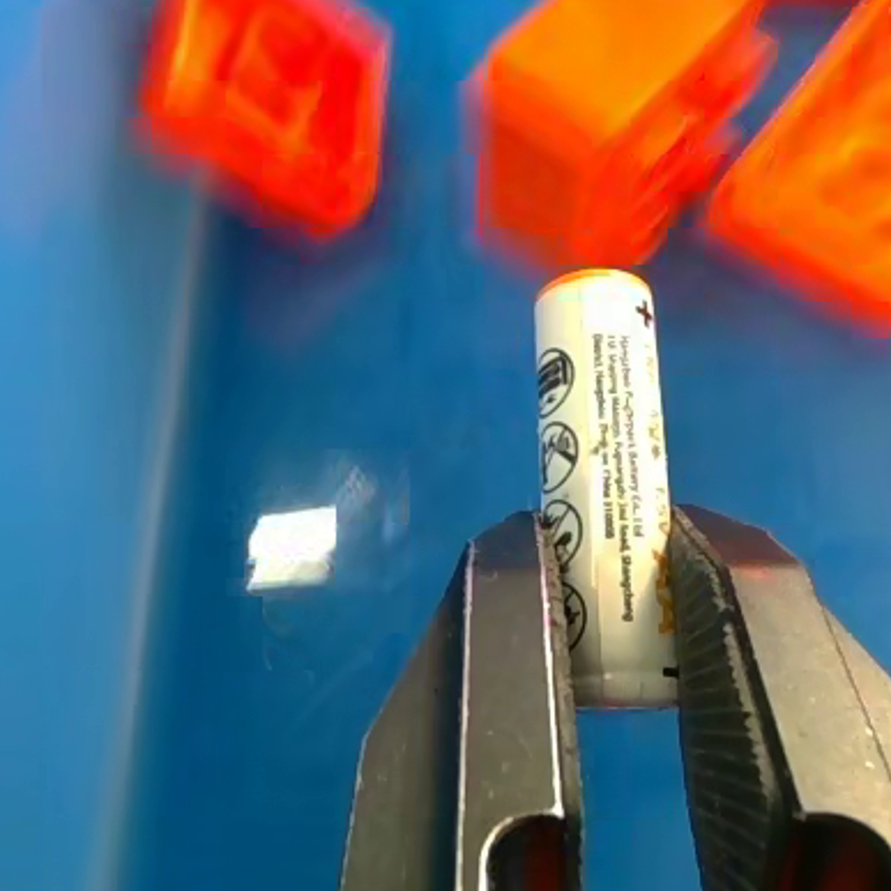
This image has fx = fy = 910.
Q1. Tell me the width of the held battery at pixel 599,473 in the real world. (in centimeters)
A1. 1.4 cm

